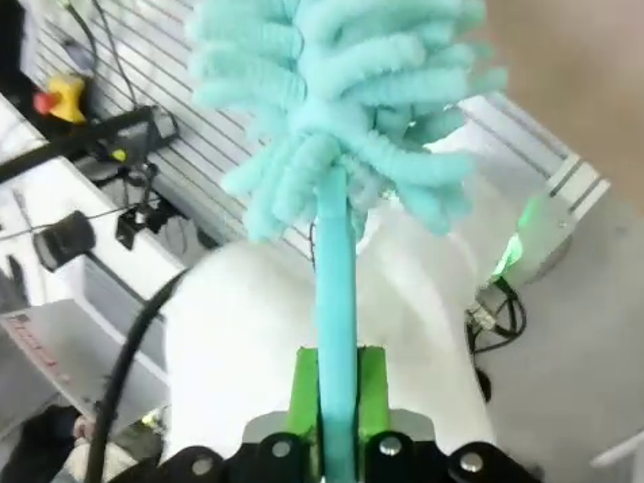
**Question:** Estimate the distance from the camera to pixel 608,351.
A. 2284 mm
B. 1257 mm
**Answer:** B

**Question:** What's the depth to pixel 79,348?
A. 913 mm
B. 216 mm
C. 444 mm
D. 1875 mm
**Answer:** A

**Question:** Need the farther of pixel 575,301 and pixel 138,98 from the camera.
A. pixel 575,301
B. pixel 138,98
**Answer:** A

**Question:** How far away does pixel 188,459 sit from the point where this was shot?
A. 187 mm
B. 48 mm
C. 95 mm
**Answer:** C

